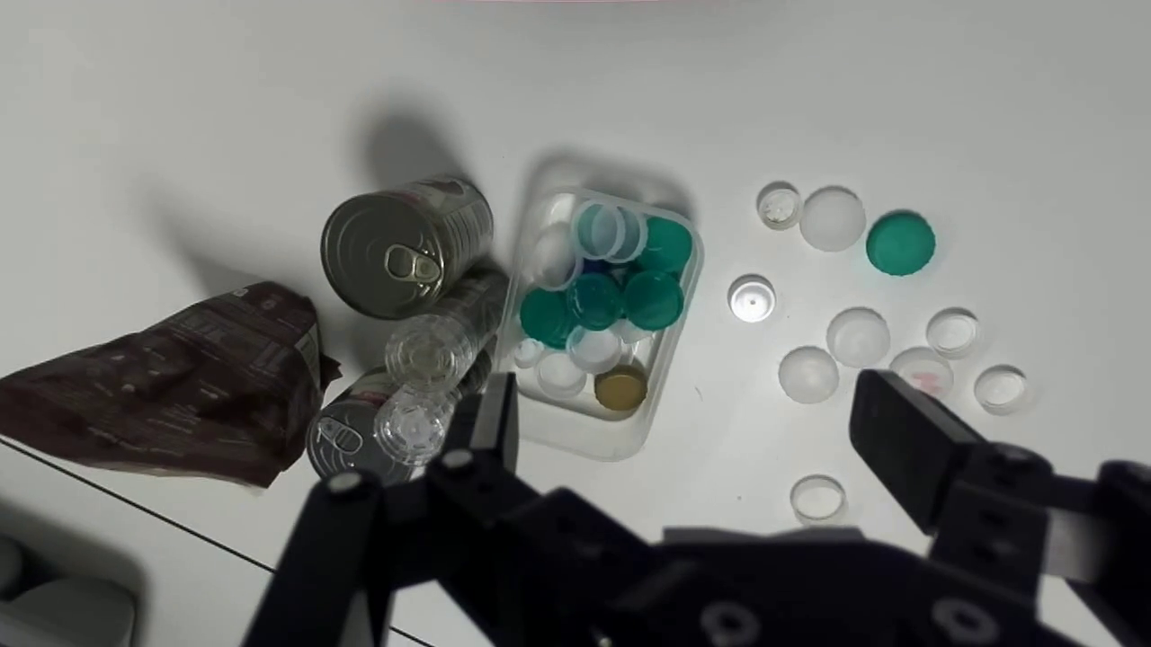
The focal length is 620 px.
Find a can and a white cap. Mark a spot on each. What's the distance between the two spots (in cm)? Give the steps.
Can: pixel (405, 239), depth ~ 34.8 cm
White cap: pixel (857, 331), depth ~ 42.6 cm
Difference in the image plane ~ 29.7 cm
Depth difference = 42.6 - 34.8 = 7.8 cm
Total distance = sqrt(difference in the image plane**2 + depth difference**2) = sqrt(29.7**2 + 7.8**2) = 30.7 cm
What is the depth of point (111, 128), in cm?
47.5
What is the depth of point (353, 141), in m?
0.445
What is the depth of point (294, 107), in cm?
44.5
